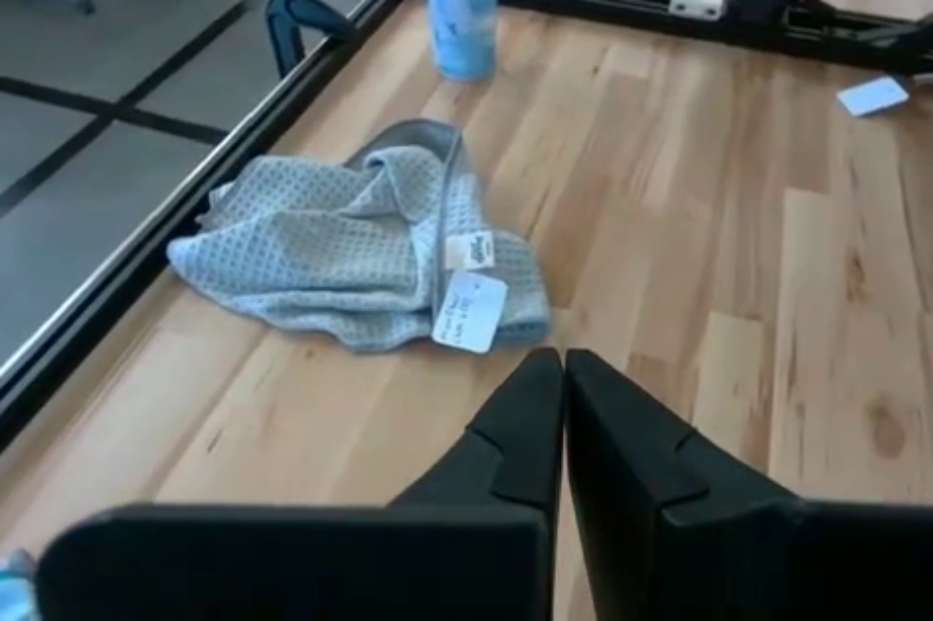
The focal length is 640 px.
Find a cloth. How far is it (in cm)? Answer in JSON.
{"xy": [313, 254], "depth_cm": 41.9}
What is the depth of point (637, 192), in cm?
50.1
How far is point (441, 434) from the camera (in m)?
0.37
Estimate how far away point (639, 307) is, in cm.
42.7
